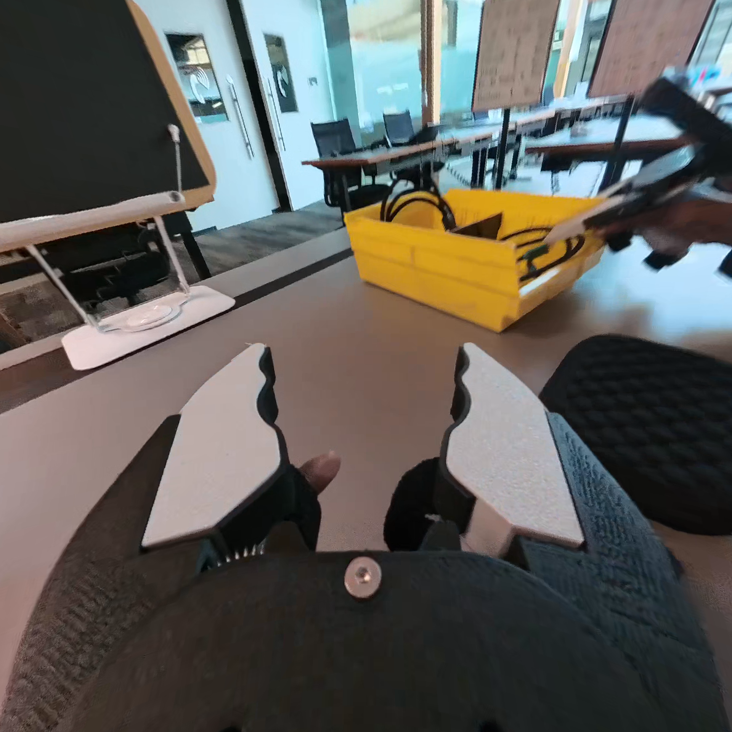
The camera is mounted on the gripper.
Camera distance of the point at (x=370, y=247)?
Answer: 44.4 centimeters
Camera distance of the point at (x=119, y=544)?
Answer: 5.8 centimeters
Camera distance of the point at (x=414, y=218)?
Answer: 53.6 centimeters
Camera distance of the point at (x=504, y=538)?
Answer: 6.1 centimeters
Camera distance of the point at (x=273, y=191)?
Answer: 472.2 centimeters
